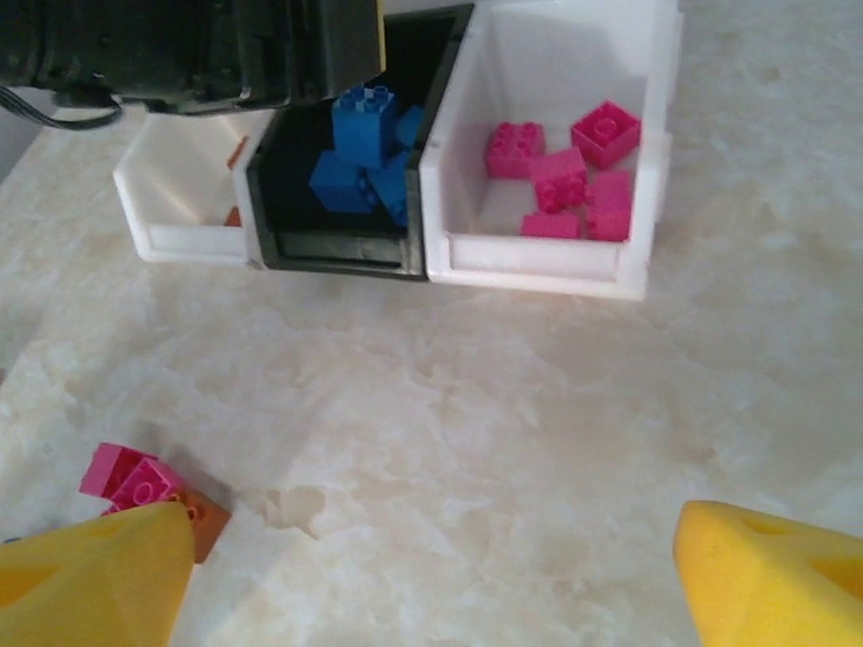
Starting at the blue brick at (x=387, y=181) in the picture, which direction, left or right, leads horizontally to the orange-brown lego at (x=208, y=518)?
left
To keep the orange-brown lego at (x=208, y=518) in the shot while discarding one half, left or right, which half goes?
right
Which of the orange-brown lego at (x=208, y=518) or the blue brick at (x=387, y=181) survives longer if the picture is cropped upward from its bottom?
the blue brick
